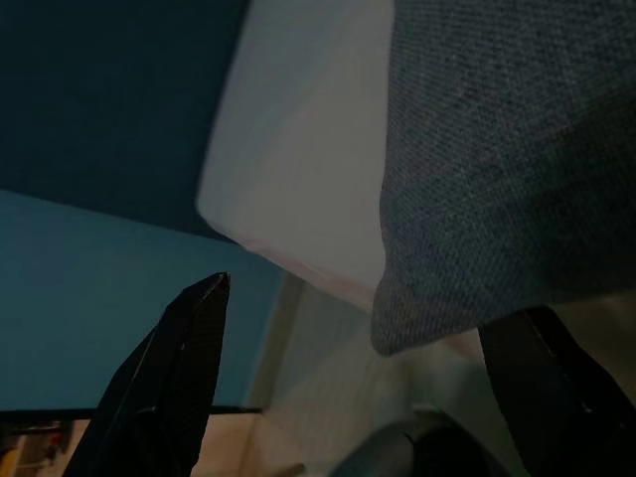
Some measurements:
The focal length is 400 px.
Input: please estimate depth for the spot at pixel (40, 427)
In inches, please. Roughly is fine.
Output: It's 33 in away.
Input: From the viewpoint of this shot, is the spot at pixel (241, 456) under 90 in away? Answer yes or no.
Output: Yes.
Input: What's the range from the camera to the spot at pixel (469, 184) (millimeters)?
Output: The depth is 78 mm.
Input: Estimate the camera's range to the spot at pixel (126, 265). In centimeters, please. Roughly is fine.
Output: Maybe 87 cm.
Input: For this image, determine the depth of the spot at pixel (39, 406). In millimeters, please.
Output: About 828 mm.
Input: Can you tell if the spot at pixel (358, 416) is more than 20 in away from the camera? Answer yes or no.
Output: Yes.
